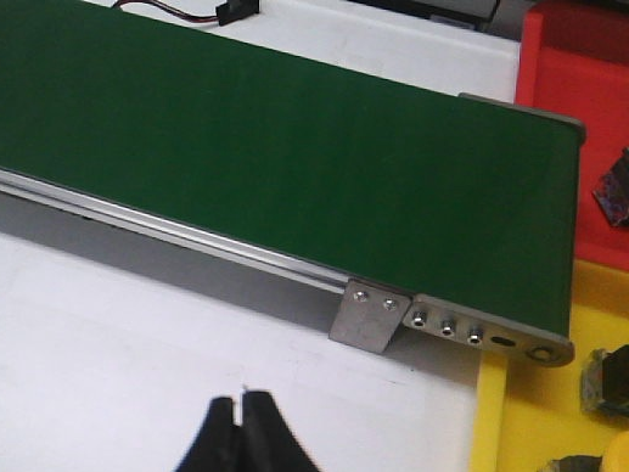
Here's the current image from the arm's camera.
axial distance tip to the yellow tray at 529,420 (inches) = 7.7
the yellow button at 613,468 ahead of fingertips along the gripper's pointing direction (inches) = 4.5
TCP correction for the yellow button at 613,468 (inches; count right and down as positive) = +6.1, +3.7
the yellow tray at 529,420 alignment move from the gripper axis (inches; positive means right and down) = +6.4, +4.9
